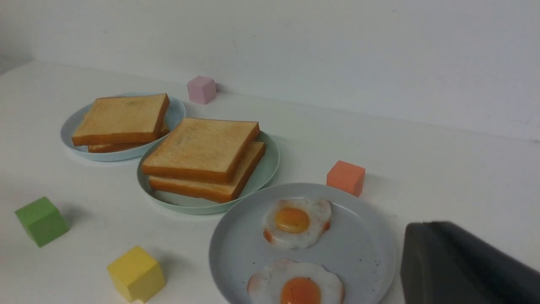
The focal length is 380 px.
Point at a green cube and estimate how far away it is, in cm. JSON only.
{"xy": [42, 221], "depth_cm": 41.7}
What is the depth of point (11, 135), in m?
0.620
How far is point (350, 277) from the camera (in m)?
0.375
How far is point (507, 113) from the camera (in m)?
0.545
